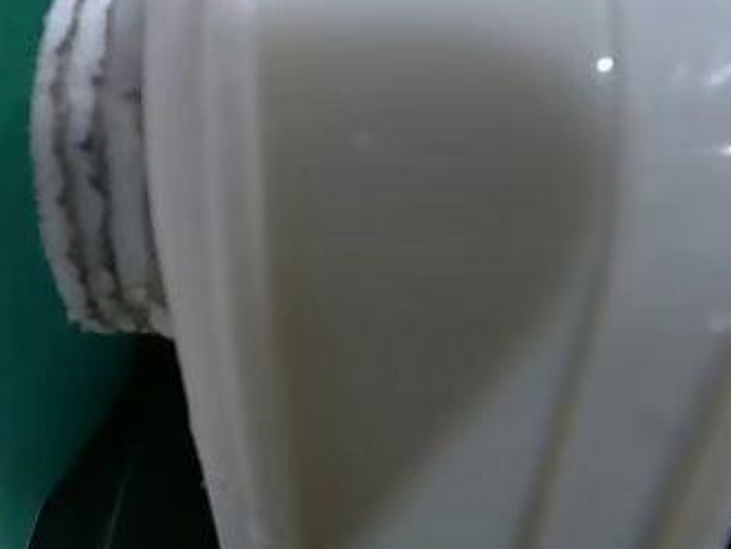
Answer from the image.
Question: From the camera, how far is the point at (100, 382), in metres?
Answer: 0.070

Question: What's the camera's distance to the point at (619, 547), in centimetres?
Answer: 5.6

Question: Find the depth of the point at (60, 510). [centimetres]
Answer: 6.1

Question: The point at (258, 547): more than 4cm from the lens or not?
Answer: yes

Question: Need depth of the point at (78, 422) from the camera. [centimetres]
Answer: 7.1

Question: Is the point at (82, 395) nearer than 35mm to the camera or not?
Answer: no

